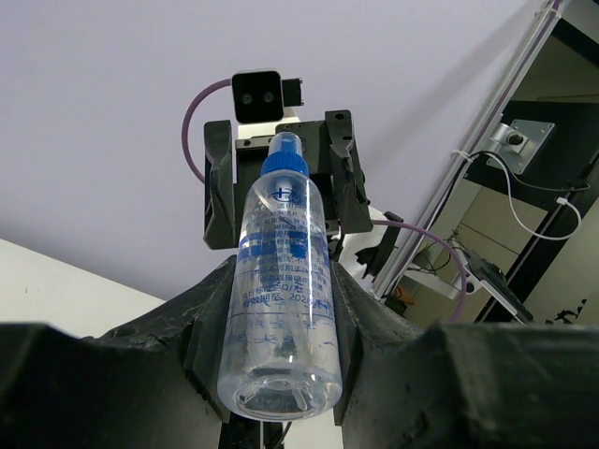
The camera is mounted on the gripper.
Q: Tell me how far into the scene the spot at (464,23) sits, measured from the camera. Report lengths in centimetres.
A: 71.2 centimetres.
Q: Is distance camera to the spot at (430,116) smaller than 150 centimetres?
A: Yes.
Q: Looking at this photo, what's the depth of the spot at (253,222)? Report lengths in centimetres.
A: 12.5 centimetres.
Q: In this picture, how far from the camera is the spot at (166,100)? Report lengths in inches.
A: 27.5 inches.
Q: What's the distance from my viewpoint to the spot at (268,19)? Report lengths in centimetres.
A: 67.7 centimetres.
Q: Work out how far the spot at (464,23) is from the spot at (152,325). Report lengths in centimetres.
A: 83.9 centimetres.
